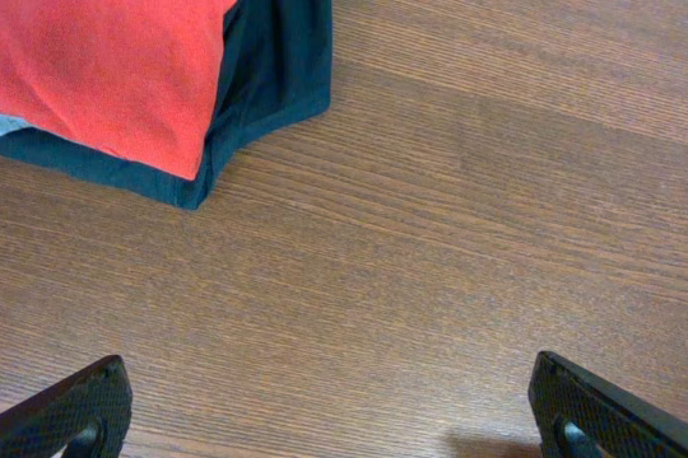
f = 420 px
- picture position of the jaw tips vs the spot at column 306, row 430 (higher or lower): higher
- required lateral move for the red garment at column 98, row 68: left
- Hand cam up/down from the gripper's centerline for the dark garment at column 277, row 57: up
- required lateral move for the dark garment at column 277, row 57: left
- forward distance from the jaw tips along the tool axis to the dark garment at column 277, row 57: 20.2 centimetres
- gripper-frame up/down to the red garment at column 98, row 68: up 5.9 centimetres
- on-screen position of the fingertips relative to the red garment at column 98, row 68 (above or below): below
